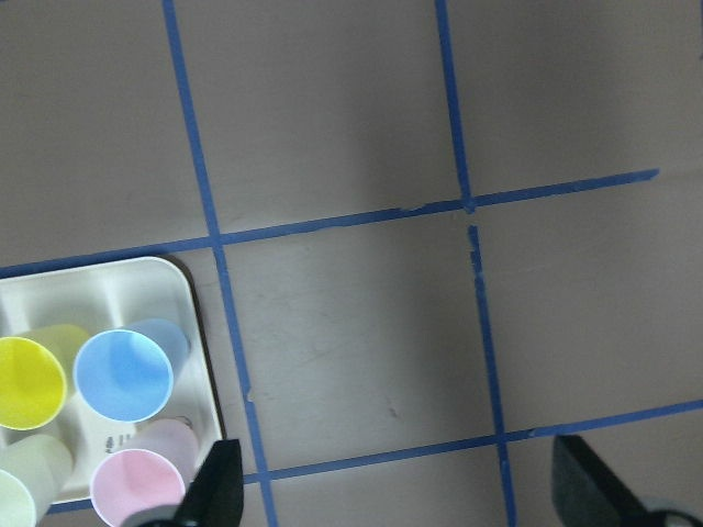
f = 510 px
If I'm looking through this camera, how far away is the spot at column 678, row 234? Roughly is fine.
49 centimeters
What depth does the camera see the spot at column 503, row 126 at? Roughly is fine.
47 centimeters
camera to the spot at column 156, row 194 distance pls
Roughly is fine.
47 centimeters
